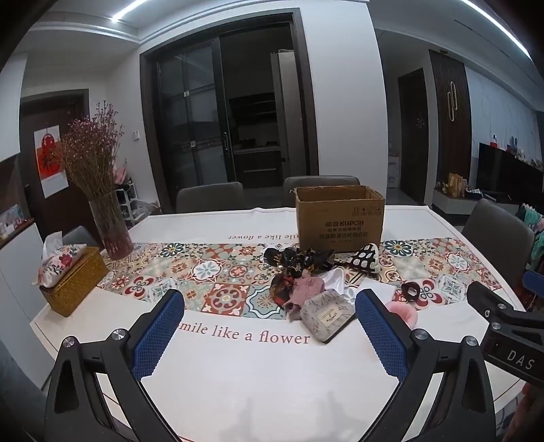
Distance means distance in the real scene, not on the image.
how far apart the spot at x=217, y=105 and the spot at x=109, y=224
About 140.8 cm, straight-line.

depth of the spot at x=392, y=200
284.7 cm.

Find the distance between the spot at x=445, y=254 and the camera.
It's 45.8 cm away.

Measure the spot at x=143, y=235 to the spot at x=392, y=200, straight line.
Just about 325.7 cm.

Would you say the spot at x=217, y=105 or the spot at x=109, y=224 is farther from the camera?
That's the spot at x=217, y=105.

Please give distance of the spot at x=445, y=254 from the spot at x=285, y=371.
Straight line: 55.1 cm.

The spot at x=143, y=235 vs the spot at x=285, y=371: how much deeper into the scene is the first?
The spot at x=143, y=235 is 53.5 cm farther back.

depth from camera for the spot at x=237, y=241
67.5 cm, roughly.

